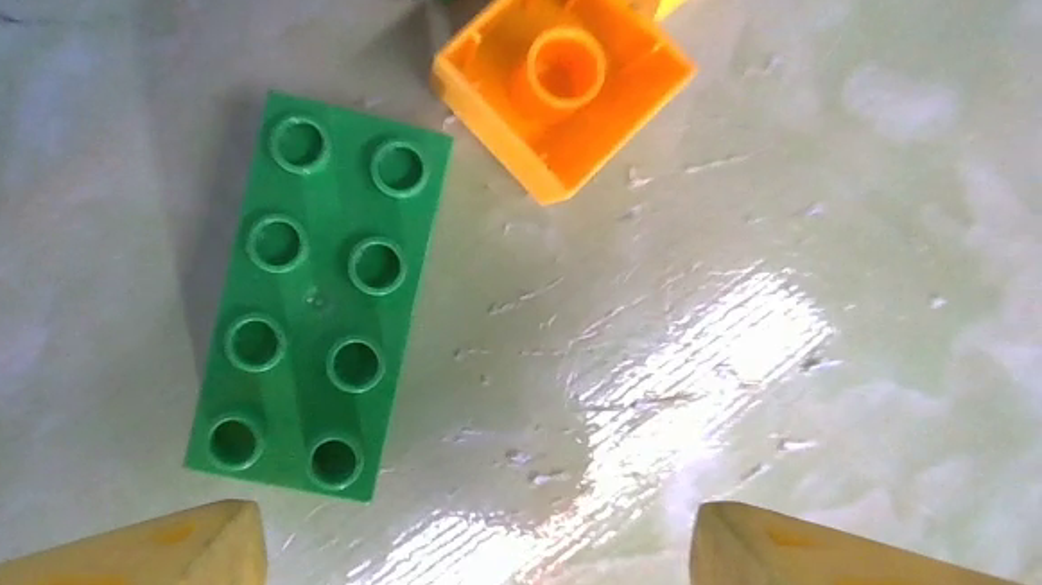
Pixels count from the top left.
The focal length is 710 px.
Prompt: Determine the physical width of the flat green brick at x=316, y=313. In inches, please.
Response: 1.2in

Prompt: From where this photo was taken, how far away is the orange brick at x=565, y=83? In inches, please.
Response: 4.7in

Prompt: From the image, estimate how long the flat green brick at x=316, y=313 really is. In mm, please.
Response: 62mm

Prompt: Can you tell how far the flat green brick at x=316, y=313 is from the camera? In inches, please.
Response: 4.5in

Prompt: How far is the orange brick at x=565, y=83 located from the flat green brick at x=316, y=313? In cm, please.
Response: 5.7cm

